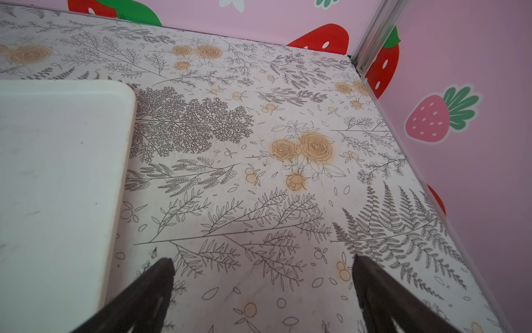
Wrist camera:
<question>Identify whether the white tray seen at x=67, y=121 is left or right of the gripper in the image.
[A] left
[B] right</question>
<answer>[A]</answer>
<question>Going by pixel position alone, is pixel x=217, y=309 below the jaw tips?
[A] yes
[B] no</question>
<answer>[A]</answer>
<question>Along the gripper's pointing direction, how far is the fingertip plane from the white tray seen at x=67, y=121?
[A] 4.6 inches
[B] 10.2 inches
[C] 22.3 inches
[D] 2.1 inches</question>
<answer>[A]</answer>
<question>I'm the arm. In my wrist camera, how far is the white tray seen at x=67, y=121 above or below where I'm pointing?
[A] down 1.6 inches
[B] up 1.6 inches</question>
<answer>[B]</answer>
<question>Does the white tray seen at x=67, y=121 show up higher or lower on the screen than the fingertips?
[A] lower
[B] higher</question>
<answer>[B]</answer>
